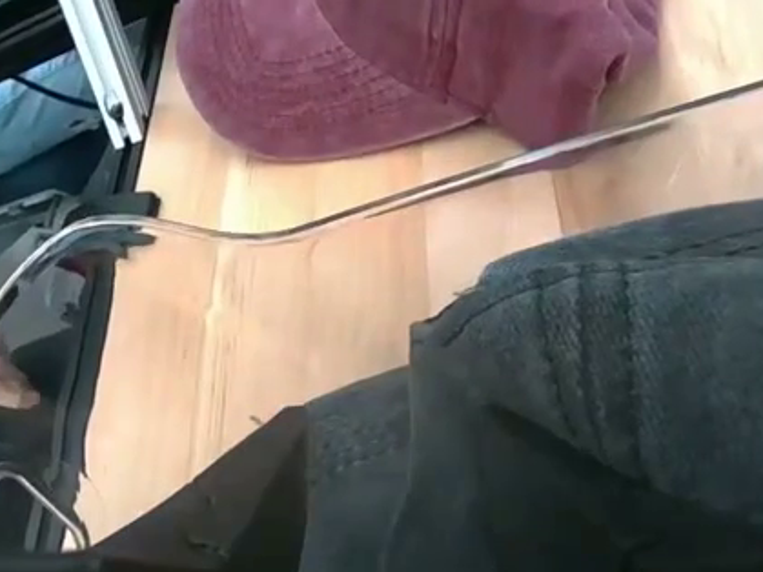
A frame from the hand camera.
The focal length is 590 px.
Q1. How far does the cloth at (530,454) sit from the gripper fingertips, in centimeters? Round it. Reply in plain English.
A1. The straight-line distance between the gripper tips and the cloth at (530,454) is 3 centimeters.

